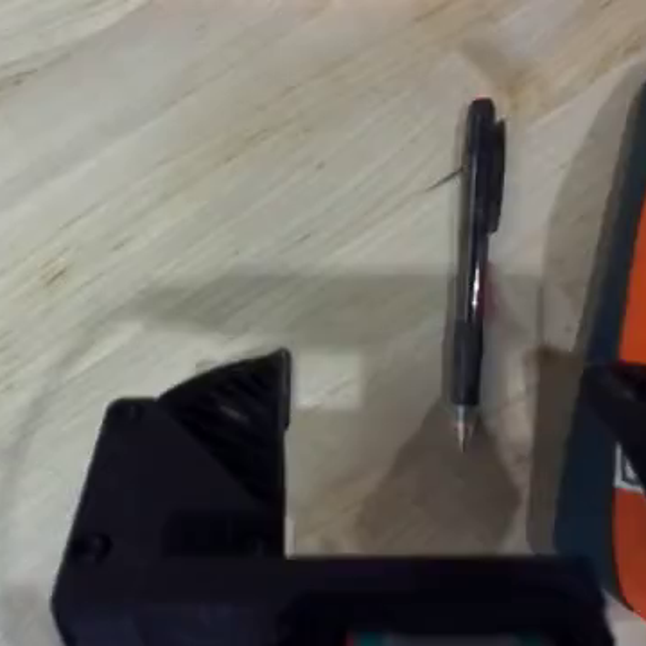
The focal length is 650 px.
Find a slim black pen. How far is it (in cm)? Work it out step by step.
Pixel: (476, 270)
Opposite edges: (465, 444), (487, 98)
Size in pixels = sqrt((487 - 465)**2 + (444 - 98)**2) = 347 px
Actual size ~ 14.3 cm
Distance from the camera = focal length * actual size / size in pixels = 650 * 14.3 / 347 = 26.8 cm
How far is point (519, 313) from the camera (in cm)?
27.2
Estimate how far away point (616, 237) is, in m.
0.273
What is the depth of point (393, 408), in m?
0.269
